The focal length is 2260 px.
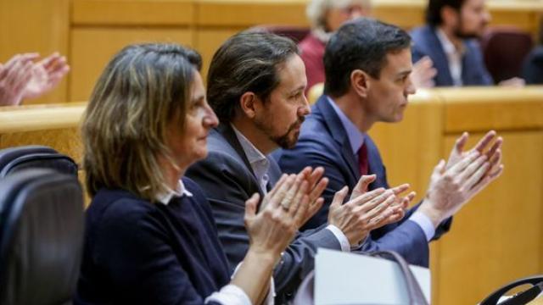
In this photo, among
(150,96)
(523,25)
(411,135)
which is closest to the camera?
(150,96)

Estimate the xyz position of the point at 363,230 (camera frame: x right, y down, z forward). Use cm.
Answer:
(17, 15, 424)

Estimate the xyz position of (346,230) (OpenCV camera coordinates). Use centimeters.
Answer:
(14, 15, 423)

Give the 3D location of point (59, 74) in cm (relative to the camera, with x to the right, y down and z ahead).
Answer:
(-57, -21, 606)

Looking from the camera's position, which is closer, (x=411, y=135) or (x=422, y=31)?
(x=411, y=135)

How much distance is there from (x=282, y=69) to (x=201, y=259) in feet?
3.30

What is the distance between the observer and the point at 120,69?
345cm

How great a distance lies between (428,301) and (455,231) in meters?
3.13

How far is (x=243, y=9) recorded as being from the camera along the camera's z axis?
963 cm

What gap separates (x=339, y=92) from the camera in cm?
539

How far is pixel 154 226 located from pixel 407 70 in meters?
2.37

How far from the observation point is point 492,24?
11.3m

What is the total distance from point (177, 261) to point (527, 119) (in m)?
3.65

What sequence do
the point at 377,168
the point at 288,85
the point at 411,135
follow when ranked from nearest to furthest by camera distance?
the point at 288,85 < the point at 377,168 < the point at 411,135

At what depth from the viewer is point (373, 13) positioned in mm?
10062

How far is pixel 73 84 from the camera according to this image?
8.30 meters

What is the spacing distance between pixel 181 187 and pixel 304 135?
5.35 ft

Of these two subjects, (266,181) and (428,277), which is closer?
(428,277)

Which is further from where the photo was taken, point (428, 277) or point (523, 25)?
point (523, 25)

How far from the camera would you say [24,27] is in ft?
23.6

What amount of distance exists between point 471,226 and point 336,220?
236 cm

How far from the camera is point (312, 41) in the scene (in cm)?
881

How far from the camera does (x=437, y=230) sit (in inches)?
207
